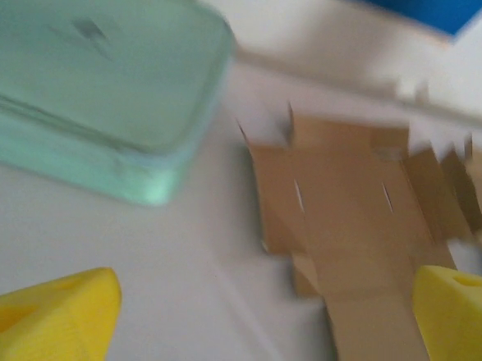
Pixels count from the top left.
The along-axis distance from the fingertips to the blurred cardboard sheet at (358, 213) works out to 11.3 in.
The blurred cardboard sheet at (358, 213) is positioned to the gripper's right.
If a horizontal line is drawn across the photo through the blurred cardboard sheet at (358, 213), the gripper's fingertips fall below it.
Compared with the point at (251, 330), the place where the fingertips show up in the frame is higher.
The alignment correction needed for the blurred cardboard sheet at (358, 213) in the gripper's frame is 5.0 in to the right and 6.8 in down.
